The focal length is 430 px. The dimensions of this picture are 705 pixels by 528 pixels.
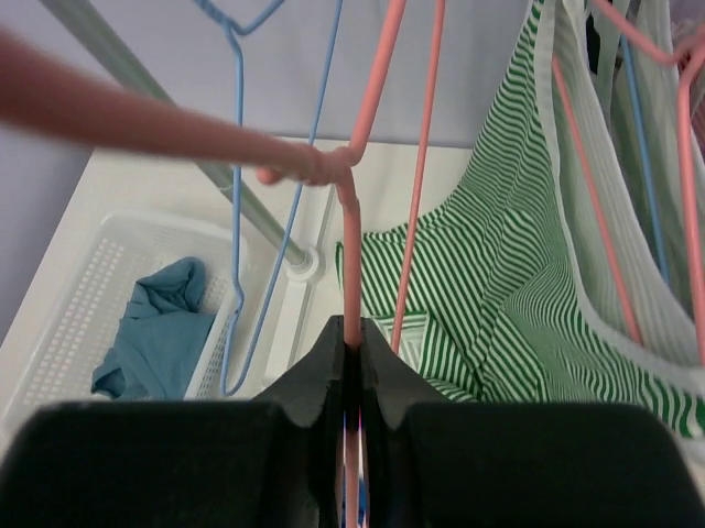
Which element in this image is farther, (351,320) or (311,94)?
(311,94)

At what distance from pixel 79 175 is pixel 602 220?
3.096 feet

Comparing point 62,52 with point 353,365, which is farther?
point 62,52

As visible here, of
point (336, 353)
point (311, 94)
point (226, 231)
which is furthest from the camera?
point (311, 94)

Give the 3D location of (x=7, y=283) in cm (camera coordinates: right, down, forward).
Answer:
(-62.7, 2.6, 76.5)

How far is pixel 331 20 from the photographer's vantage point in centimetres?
48.1

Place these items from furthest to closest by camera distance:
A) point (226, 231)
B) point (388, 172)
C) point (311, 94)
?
point (388, 172) > point (311, 94) > point (226, 231)

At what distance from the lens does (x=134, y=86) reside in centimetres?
27.6

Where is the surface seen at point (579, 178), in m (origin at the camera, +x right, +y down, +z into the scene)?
(0.151, -0.061, 0.290)

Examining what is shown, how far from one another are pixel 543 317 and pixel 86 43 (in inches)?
14.99

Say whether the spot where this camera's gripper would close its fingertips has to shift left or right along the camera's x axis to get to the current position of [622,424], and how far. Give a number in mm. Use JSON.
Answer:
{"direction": "right", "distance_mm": 22}

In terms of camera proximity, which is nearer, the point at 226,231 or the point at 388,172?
the point at 226,231

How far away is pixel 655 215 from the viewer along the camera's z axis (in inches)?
10.32

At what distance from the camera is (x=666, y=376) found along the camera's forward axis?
7.68 inches

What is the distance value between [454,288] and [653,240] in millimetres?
307

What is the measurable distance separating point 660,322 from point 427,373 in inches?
14.22

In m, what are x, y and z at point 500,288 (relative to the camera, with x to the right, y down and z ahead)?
(0.168, 0.023, 0.502)

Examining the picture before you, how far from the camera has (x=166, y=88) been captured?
0.682m

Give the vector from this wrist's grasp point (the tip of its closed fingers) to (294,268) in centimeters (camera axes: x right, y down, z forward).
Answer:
(-8.5, -1.9, 45.7)

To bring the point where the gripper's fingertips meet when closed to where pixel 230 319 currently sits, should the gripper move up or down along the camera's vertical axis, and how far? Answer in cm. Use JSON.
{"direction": "down", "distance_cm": 4.7}

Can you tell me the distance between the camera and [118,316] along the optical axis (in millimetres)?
673

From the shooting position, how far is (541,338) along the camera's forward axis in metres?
0.409

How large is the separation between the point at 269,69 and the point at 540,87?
0.399 meters

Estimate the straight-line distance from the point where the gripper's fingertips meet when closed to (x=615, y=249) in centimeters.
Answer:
18.1

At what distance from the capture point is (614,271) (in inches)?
9.70

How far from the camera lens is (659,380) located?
204 millimetres

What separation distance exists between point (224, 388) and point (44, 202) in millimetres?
540
